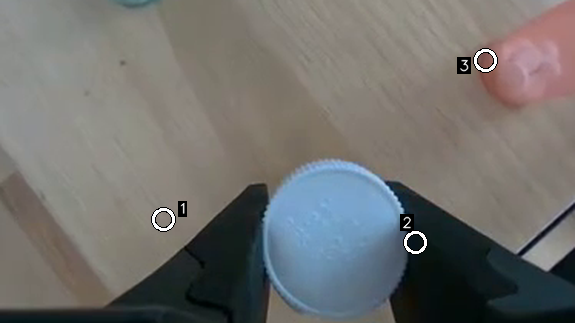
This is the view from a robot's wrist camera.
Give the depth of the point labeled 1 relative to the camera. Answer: about 14.7 centimeters
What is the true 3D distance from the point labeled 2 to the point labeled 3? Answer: about 9.2 centimeters
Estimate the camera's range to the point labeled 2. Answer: about 8.2 centimeters
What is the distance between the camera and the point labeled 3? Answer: about 15.2 centimeters
